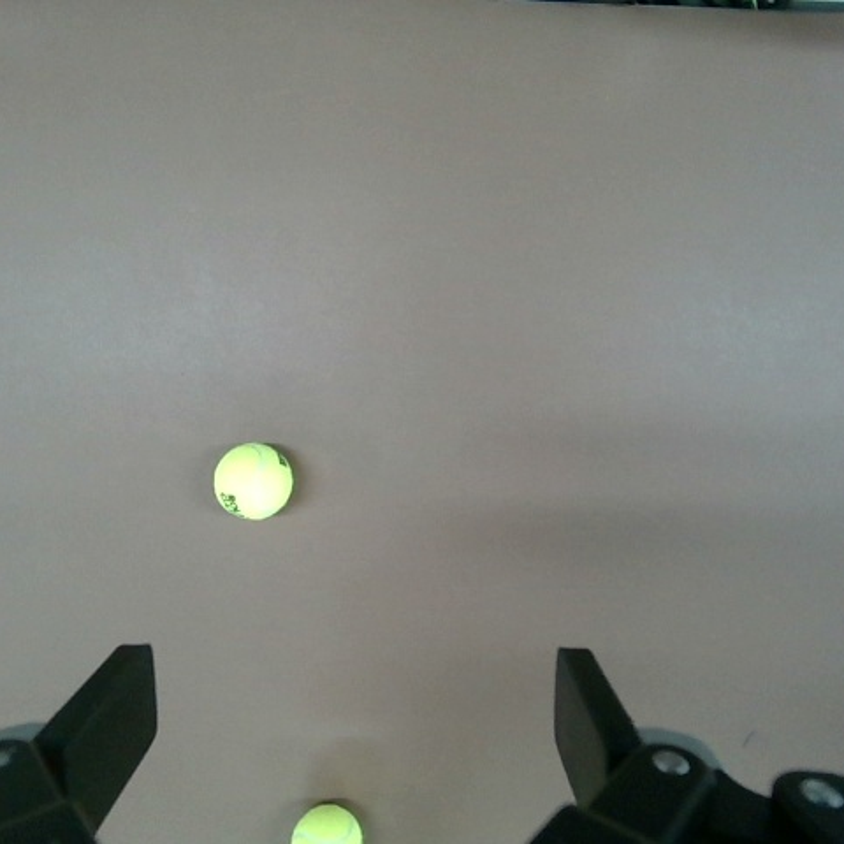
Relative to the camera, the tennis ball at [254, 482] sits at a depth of 589 mm.
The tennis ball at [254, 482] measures 67 mm across.
